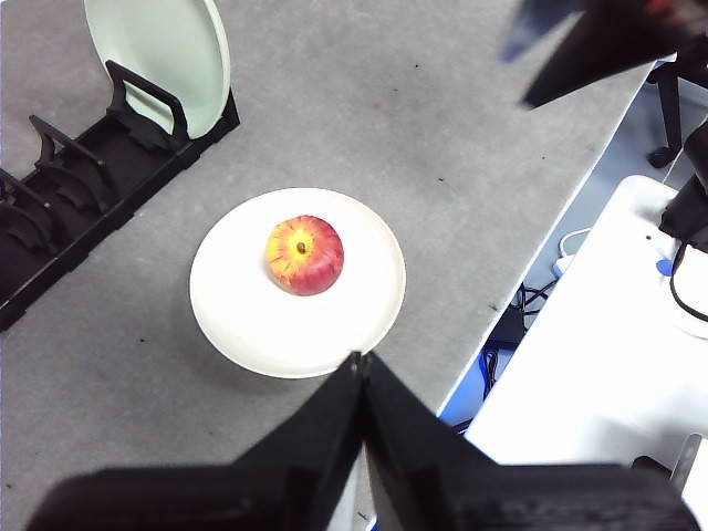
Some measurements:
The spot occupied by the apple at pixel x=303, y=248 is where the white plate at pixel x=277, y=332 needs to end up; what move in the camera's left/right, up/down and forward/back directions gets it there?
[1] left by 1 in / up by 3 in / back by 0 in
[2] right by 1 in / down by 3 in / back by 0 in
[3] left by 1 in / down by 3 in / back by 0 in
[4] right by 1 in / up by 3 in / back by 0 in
[4] right by 1 in / up by 3 in / back by 0 in
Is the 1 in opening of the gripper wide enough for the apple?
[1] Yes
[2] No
[2] No
